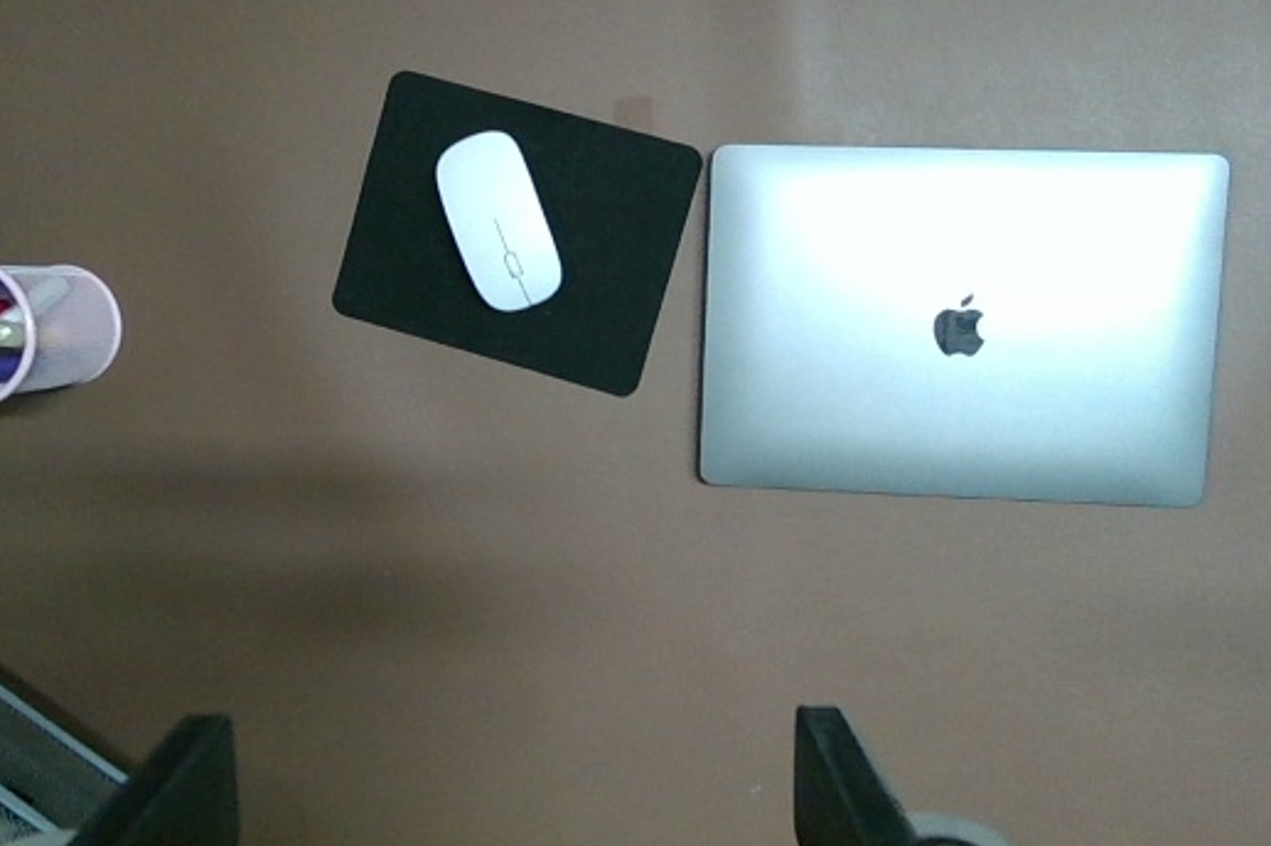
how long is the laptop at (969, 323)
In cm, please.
30.1 cm
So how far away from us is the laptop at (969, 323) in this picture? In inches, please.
22.7 in
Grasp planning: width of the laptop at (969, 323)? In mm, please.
209 mm
